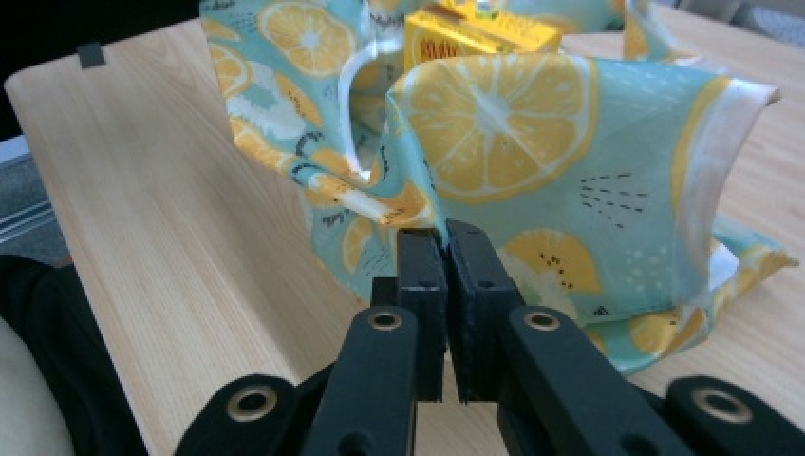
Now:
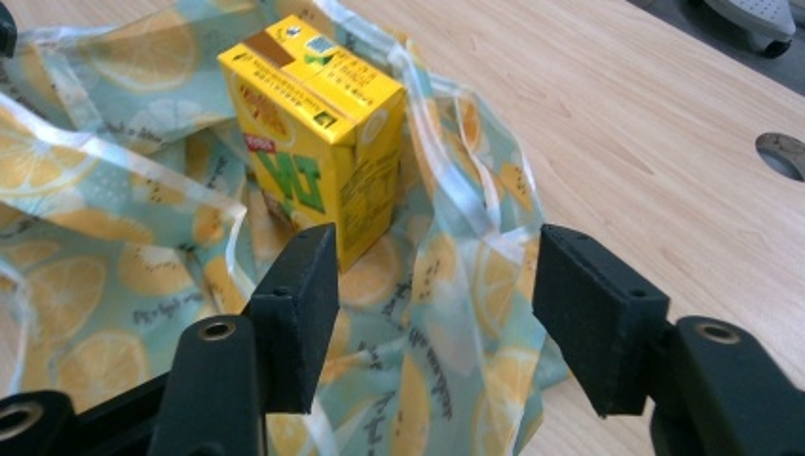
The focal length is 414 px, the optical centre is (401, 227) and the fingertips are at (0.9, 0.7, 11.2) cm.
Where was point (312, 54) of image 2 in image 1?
[481, 13]
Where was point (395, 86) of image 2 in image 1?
[553, 31]
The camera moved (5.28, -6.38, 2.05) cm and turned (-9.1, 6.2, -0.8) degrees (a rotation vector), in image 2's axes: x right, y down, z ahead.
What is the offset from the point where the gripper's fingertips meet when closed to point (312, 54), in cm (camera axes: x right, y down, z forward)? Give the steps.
In image 1: (481, 13)
Lens distortion: small
Corrected for the turn = (481, 13) rotated by (9.1, -6.2, 0.8) degrees = (445, -73)
Disparity in x = 445 − 312 = 133 px
Pixels from centre = 445 − 401 = 44 px
Depth = (focal length × move right − pixels from centre × move ahead) / disparity = (414 × 5.28 − 44 × 2.05) / 133 = (2185.92 − 90.2) / 133 = 2095.72 / 133 = 15.8 cm
Right of the camera = (x − centre x) × depth / focal length = (312 − 401) × 15.8 / 414 = -3.4 cm
Down from the camera = (y − centre y) × depth / focal length = (54 − 227) × 15.8 / 414 = -6.6 cm
Offset = (right, down, depth) − fingertips = (-3.4, -6.6, 15.8) − (0.9, 0.7, 11.2) = (-4.3, -7.3, 4.6) cm
Between the fingers? no
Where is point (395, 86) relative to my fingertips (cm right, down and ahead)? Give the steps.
In image 1: (553, 31)
Lens distortion: small
Corrected for the turn = (553, 31) rotated by (9.1, -6.2, 0.8) degrees = (519, -46)
Disparity in y = -46 − 86 = -132 px
Pixels from centre = -46 − 227 = -273 px
Depth = (focal length × move down − pixels from centre × move ahead) / disparity = (414 × (-6.38) − (-273) × 2.05) / (-132) = (-2641.32 − (-559.65)) / (-132) = -2081.67 / (-132) = 15.8 cm
Right of the camera = (x − centre x) × depth / focal length = (395 − 401) × 15.8 / 414 = -0.2 cm
Down from the camera = (y − centre y) × depth / focal length = (86 − 227) × 15.8 / 414 = -5.4 cm
Offset = (right, down, depth) − fingertips = (-0.2, -5.4, 15.8) − (0.9, 0.7, 11.2) = (-1.1, -6.1, 4.6) cm
Between the fingers? no
